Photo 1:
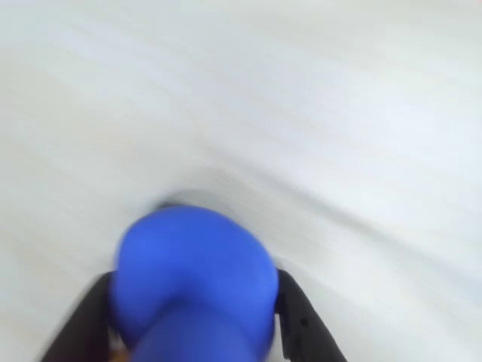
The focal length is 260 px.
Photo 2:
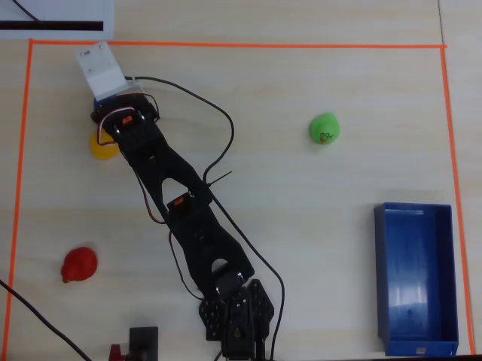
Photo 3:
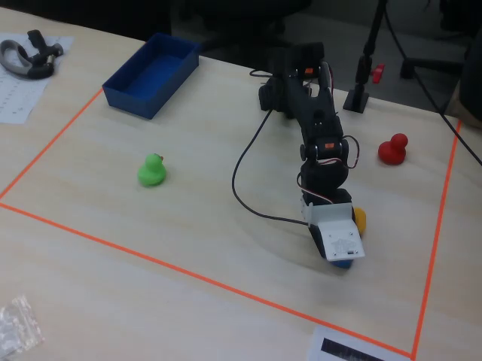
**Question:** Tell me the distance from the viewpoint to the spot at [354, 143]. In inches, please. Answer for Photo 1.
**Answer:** Somewhere near 5.0 inches.

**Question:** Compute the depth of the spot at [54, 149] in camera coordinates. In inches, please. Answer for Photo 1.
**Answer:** I'd say 5.4 inches.

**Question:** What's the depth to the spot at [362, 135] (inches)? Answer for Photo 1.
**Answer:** The spot at [362, 135] sits about 5.0 inches away.

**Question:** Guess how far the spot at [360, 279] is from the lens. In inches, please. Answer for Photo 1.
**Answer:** Estimated at 4.5 inches.

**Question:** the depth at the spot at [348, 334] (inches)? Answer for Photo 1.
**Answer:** The depth is 4.4 inches.

